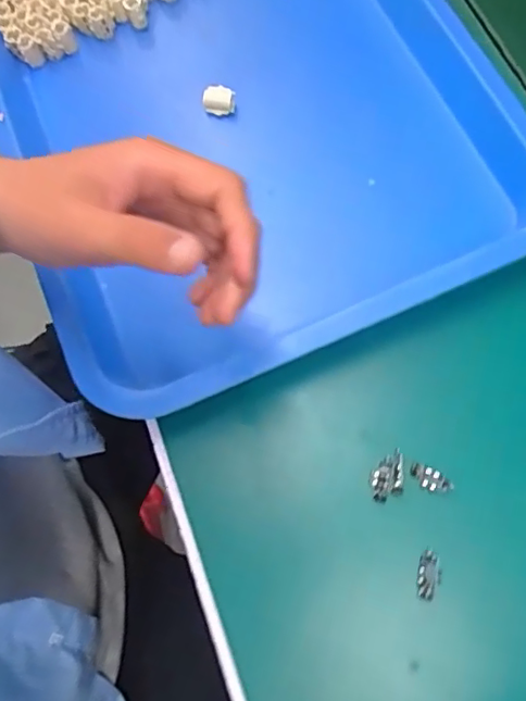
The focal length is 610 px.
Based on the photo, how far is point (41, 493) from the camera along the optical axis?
0.44 metres

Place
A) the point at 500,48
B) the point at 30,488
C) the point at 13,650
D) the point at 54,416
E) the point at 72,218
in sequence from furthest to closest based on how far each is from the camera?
1. the point at 500,48
2. the point at 30,488
3. the point at 54,416
4. the point at 13,650
5. the point at 72,218

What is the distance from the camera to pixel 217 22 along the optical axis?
52.0 cm

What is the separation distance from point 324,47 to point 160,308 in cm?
27.7

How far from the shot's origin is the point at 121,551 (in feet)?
1.73

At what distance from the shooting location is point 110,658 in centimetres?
48.6

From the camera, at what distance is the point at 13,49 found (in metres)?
0.49

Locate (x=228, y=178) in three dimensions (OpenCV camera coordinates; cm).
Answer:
(-1.5, -7.7, 27.2)

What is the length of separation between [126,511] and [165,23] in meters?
0.42

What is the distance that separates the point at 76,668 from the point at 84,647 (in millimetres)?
16

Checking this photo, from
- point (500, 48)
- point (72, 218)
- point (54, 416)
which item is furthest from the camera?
point (500, 48)

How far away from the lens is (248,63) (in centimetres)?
52.8

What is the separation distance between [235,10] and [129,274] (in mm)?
266

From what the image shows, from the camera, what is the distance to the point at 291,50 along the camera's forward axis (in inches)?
20.38

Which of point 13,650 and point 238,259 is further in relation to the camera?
point 13,650

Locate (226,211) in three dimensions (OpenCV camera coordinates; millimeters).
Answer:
(-16, -63, 273)

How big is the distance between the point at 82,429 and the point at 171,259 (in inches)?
8.63

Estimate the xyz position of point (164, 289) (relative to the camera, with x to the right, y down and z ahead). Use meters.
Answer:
(-0.067, -0.042, 0.423)

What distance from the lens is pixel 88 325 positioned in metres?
0.40

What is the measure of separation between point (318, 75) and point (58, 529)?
413 mm

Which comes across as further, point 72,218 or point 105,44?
point 105,44

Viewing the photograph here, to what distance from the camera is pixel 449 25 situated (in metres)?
0.44

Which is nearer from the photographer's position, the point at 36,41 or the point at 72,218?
the point at 72,218
